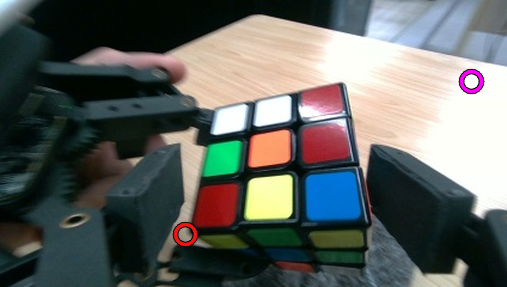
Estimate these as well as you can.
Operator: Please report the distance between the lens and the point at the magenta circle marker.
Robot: 0.360 m
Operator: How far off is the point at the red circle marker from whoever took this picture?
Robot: 0.222 m
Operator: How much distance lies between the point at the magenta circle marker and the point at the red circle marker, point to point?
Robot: 0.422 m
